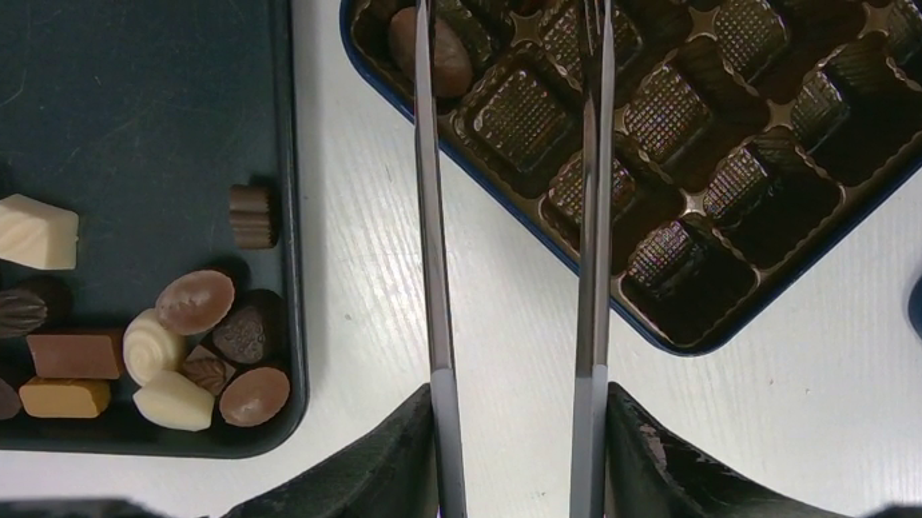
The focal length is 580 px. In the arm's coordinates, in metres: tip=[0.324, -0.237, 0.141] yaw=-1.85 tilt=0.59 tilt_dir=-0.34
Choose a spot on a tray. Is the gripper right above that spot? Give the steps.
Tray: pixel (131, 116)
Spot straight below the gripper: (513, 282)
Offset right in the image ≈ -0.158 m
Offset up in the image ≈ 0.075 m
Image right, in the arm's axes = (cos(yaw), sin(yaw)) = (cos(-1.85), sin(-1.85)) = (-0.276, -0.961)
Image up, in the arm's axes = (-sin(yaw), cos(yaw)) = (0.961, -0.276)
Move = offset right · image right + offset up · image up = -0.158 · (-0.276, -0.961) + 0.075 · (0.961, -0.276) = (0.116, 0.131) m
New position = tip + move = (0.324, -0.237) + (0.116, 0.131) = (0.440, -0.106) m
Distance to move = √(0.116² + 0.131²) = 0.175 m
Lined up (within 0.02 m)? 0.175 ≥ 0.02, so no
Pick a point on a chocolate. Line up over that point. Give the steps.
Chocolate: pixel (26, 307)
Spot straight below the gripper: (513, 282)
Offset right in the image ≈ -0.213 m
Offset up in the image ≈ -0.004 m
Image right, in the arm's axes = (cos(yaw), sin(yaw)) = (cos(-1.85), sin(-1.85)) = (-0.276, -0.961)
Image up, in the arm's axes = (-sin(yaw), cos(yaw)) = (0.961, -0.276)
Move = offset right · image right + offset up · image up = -0.213 · (-0.276, -0.961) + (-0.004) · (0.961, -0.276) = (0.055, 0.206) m
New position = tip + move = (0.324, -0.237) + (0.055, 0.206) = (0.379, -0.031) m
Distance to move = √(0.055² + 0.206²) = 0.213 m
Lined up before the move (within 0.02 m)? 0.213 ≥ 0.02, so no
